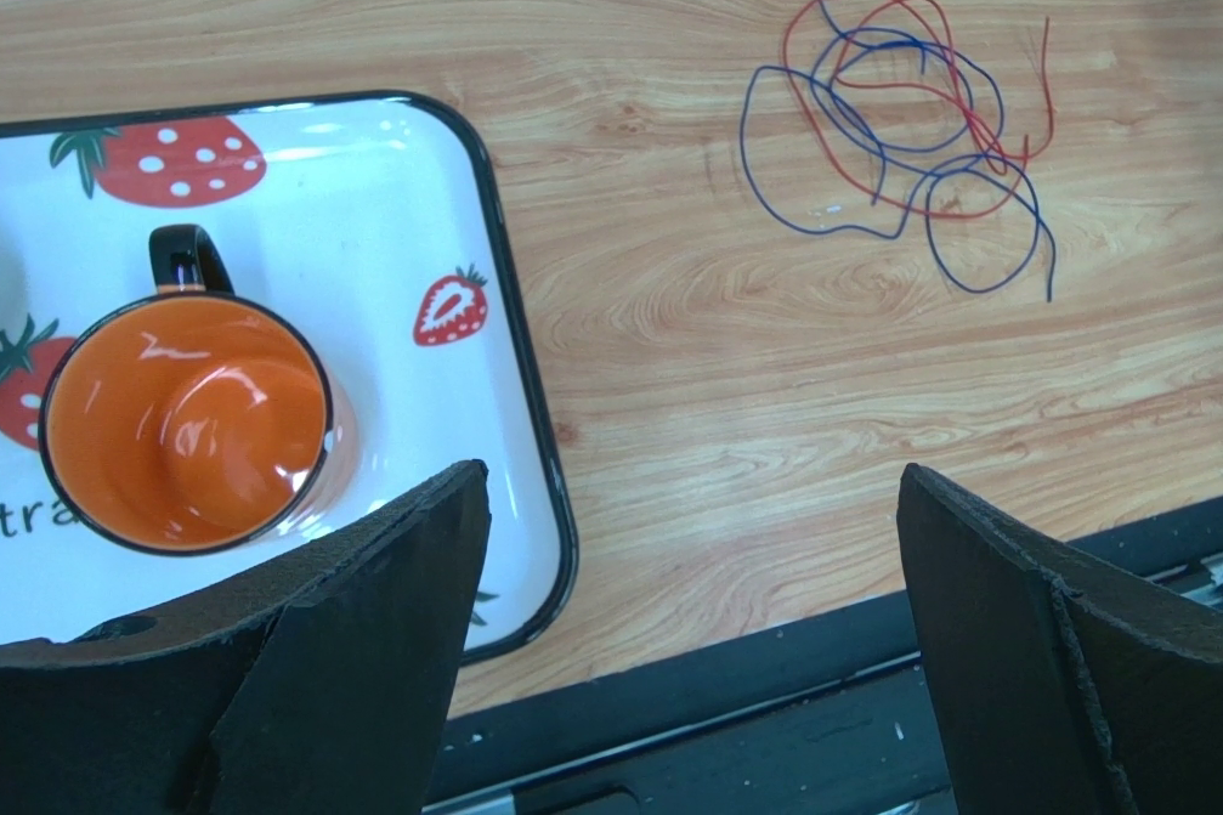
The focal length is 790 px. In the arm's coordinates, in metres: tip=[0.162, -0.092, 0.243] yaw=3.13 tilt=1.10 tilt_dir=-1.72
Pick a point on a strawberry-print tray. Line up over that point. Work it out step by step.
Strawberry-print tray: pixel (338, 191)
Where the gripper would land: (567, 523)
Gap right in the image ≈ -0.115 m
Gap up in the image ≈ 0.152 m
Image right, in the arm's axes = (cos(yaw), sin(yaw)) = (cos(3.13), sin(3.13)) = (-1.000, 0.012)
Image up, in the arm's axes = (-sin(yaw), cos(yaw)) = (-0.012, -1.000)
Move = gap right * image right + gap up * image up = -0.115 * (-1.000, 0.012) + 0.152 * (-0.012, -1.000) = (0.113, -0.153) m
New position = tip + move = (0.162, -0.092) + (0.113, -0.153) = (0.275, -0.245) m
Length of the move = sqrt(0.113^2 + (-0.153)^2) = 0.190 m
Lined up before the move (within 0.02 m)? 0.190 >= 0.02, so no
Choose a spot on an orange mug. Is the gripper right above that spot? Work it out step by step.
Orange mug: pixel (197, 424)
Where the gripper would land: (567, 523)
Gap right in the image ≈ -0.157 m
Gap up in the image ≈ 0.037 m
Image right, in the arm's axes = (cos(yaw), sin(yaw)) = (cos(3.13), sin(3.13)) = (-1.000, 0.012)
Image up, in the arm's axes = (-sin(yaw), cos(yaw)) = (-0.012, -1.000)
Move = gap right * image right + gap up * image up = -0.157 * (-1.000, 0.012) + 0.037 * (-0.012, -1.000) = (0.157, -0.039) m
New position = tip + move = (0.162, -0.092) + (0.157, -0.039) = (0.319, -0.131) m
Length of the move = sqrt(0.157^2 + (-0.039)^2) = 0.162 m
Lined up (within 0.02 m)? 0.162 >= 0.02, so no
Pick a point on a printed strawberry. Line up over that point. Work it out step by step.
Printed strawberry: pixel (181, 163)
Where the gripper would land: (567, 523)
Gap right in the image ≈ -0.181 m
Gap up in the image ≈ 0.156 m
Image right, in the arm's axes = (cos(yaw), sin(yaw)) = (cos(3.13), sin(3.13)) = (-1.000, 0.012)
Image up, in the arm's axes = (-sin(yaw), cos(yaw)) = (-0.012, -1.000)
Move = gap right * image right + gap up * image up = -0.181 * (-1.000, 0.012) + 0.156 * (-0.012, -1.000) = (0.179, -0.158) m
New position = tip + move = (0.162, -0.092) + (0.179, -0.158) = (0.341, -0.250) m
Length of the move = sqrt(0.179^2 + (-0.158)^2) = 0.239 m
Lined up before the move (within 0.02 m)? 0.239 >= 0.02, so no
